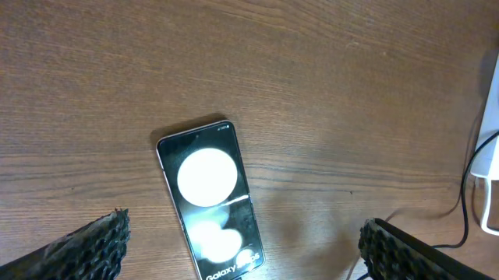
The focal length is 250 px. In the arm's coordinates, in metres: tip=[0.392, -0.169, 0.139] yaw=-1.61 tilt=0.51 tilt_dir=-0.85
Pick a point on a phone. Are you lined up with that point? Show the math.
Phone: at (198, 152)
Going straight down, the gripper lands at: (188, 160)
Offset right in the picture ≈ 0.010 m
Offset up in the picture ≈ 0.007 m
Picture right, in the arm's axes = (cos(yaw), sin(yaw)) = (cos(-1.61), sin(-1.61)) = (-0.039, -0.999)
Picture up, in the arm's axes = (-sin(yaw), cos(yaw)) = (0.999, -0.039)
Move = offset right · picture right + offset up · picture up = 0.010 · (-0.039, -0.999) + 0.007 · (0.999, -0.039) = (0.007, -0.010) m
Target = tip + move = (0.392, -0.169) + (0.007, -0.010) = (0.399, -0.179) m
Length of the move = √(0.007² + (-0.010)²) = 0.012 m
Lined up (within 0.02 m)? 0.012 < 0.02, so yes
